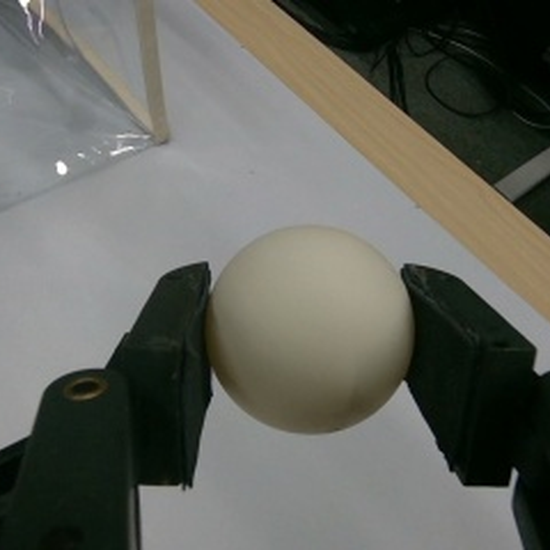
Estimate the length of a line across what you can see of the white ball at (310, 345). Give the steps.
Physical size ≈ 3.6 cm
Edge pixels: (310, 228), (310, 431)
Size in pixels = 431 − 228 = 203 px
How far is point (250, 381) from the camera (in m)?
0.083
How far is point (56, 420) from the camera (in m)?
0.061
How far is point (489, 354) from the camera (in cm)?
6.9
